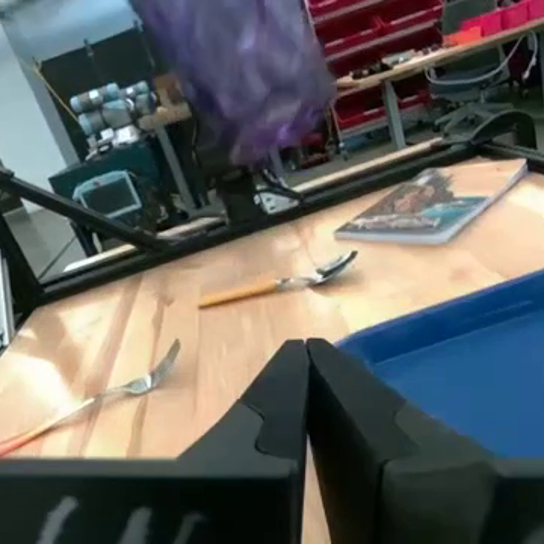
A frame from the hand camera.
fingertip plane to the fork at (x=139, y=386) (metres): 0.29
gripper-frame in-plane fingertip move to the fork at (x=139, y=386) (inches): left: 5, then down: 8
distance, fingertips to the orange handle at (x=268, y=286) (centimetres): 43
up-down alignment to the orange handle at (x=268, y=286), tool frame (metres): down: 0.15
